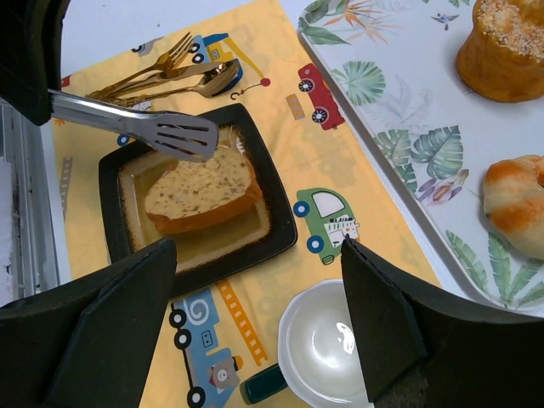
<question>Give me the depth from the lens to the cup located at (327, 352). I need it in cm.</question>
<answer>23.0 cm</answer>
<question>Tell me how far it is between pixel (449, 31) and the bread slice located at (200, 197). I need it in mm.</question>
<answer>383 mm</answer>
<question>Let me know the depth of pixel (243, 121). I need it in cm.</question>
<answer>39.3 cm</answer>
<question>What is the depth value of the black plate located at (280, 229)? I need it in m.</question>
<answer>0.340 m</answer>
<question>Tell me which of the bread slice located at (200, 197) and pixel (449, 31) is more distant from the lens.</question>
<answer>pixel (449, 31)</answer>
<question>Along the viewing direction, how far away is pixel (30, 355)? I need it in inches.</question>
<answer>2.3 in</answer>
